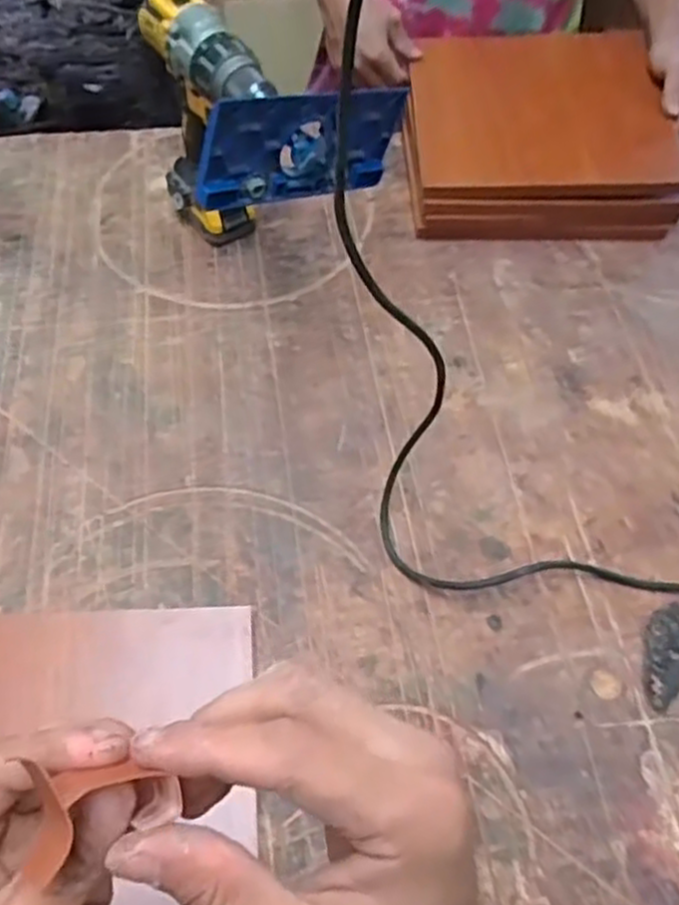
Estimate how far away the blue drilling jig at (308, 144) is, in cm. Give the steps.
Endpoints: (199, 156), (391, 140)
True size ≈ 16.9 cm
Apparent size = √((391 - 199)² + (156 - 140)²) = 193 px
Focal length ≈ 760 px
Distance from the camera = focal length × true size / apparent size = 760 × 16.9 / 193 = 66.5 cm
